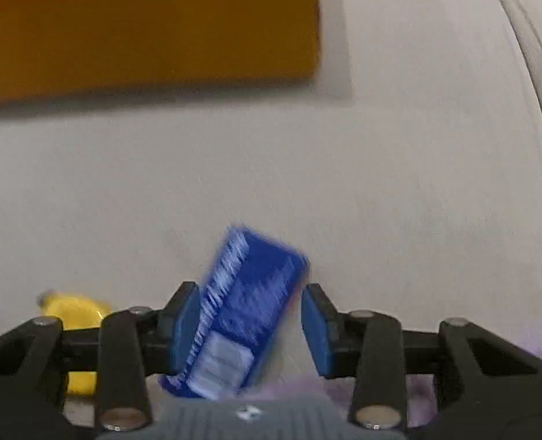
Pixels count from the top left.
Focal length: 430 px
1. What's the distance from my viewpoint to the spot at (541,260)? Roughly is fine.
20 cm from the camera.
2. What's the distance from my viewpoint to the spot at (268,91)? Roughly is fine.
27 cm from the camera.
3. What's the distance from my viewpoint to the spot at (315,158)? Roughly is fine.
24 cm from the camera.
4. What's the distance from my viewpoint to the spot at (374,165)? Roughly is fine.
24 cm from the camera.
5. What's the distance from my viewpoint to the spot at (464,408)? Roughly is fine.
6 cm from the camera.
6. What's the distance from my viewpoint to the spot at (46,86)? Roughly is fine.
28 cm from the camera.
